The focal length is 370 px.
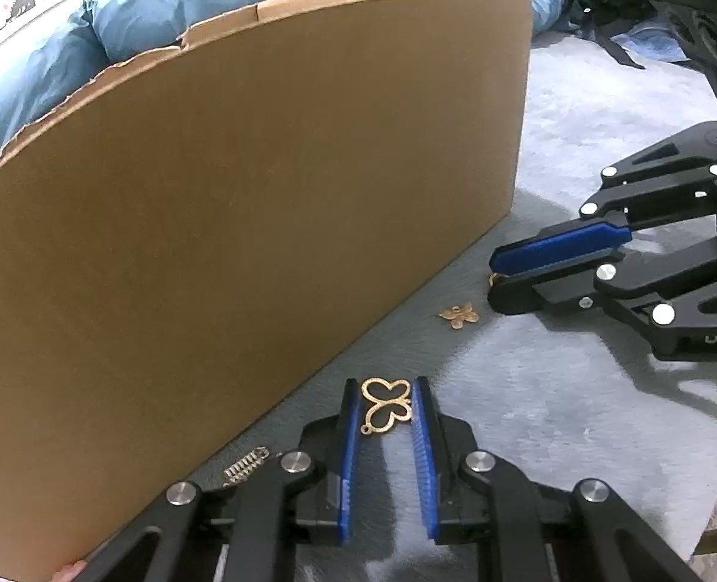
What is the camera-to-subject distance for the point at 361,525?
93mm

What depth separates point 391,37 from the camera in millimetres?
72

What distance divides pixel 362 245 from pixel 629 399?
4.13 inches

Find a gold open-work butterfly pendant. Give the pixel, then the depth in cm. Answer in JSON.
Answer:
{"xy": [388, 409], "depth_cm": 11.7}

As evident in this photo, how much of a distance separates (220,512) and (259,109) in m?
0.08

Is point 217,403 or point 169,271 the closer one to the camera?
point 169,271

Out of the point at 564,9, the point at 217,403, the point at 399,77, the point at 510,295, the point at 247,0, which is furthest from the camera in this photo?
the point at 564,9

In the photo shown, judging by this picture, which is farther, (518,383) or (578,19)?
(578,19)

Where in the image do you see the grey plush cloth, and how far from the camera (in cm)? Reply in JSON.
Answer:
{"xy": [591, 150], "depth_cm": 20.9}

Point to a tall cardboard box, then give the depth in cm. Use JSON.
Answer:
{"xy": [211, 233], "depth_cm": 7.2}

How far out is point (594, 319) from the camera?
0.405ft

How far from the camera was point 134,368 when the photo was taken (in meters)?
0.07

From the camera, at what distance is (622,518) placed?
5.0 centimetres

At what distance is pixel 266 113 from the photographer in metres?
0.07

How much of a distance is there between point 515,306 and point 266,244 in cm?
9.5

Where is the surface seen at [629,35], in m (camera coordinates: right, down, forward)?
(0.506, -0.502, 0.442)

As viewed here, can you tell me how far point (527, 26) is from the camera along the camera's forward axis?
0.10 m

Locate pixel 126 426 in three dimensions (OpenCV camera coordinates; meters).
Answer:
(-0.062, 0.035, 0.080)

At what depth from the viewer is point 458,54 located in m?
0.09

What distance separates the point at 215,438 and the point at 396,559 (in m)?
0.07

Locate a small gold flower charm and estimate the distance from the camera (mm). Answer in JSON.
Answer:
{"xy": [458, 313], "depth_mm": 137}
